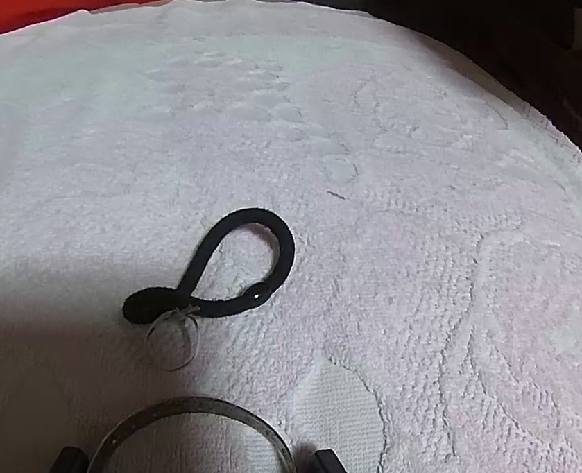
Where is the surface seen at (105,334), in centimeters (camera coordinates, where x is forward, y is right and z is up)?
(12.4, -5.9, -3.0)

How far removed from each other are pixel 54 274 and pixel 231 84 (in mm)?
164

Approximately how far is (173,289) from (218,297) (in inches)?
0.62

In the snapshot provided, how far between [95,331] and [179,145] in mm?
106

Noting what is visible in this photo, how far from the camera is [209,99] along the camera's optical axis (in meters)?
0.233

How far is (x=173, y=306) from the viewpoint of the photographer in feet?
0.437

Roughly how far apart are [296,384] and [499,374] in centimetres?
7.7

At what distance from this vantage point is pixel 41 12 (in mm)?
478

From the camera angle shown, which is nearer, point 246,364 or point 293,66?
point 246,364

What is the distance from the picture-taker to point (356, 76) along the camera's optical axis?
0.927 ft

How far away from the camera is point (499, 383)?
0.443ft

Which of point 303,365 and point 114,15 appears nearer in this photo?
point 303,365

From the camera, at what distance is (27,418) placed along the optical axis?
0.100m

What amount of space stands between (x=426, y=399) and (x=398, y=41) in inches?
13.46

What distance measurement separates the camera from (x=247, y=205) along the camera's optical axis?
0.173 metres

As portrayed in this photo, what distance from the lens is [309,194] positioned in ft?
0.601

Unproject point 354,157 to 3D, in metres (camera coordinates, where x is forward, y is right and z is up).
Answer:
(0.208, 0.032, 0.039)

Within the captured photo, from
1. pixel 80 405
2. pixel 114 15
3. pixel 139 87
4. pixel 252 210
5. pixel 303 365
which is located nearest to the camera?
pixel 80 405

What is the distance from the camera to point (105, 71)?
0.261 meters

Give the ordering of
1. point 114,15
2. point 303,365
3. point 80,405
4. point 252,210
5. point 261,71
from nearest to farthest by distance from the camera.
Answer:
point 80,405 → point 303,365 → point 252,210 → point 261,71 → point 114,15

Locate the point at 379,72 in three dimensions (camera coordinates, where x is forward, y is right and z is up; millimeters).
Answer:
(296, 69, 123)

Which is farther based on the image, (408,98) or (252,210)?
(408,98)

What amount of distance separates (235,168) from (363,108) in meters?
0.104
